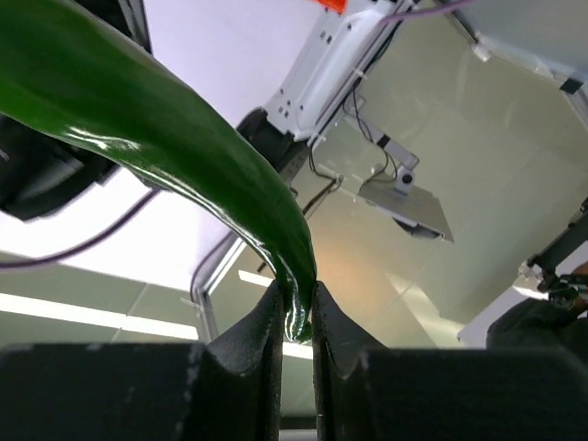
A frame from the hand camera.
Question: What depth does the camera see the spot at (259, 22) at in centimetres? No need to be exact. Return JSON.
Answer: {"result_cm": 72}

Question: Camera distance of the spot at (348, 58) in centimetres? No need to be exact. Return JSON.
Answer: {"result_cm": 47}

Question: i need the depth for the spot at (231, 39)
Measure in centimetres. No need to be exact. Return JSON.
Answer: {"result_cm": 72}

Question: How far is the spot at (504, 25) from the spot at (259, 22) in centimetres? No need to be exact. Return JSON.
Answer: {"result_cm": 43}

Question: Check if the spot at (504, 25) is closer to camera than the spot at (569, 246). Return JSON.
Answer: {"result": true}

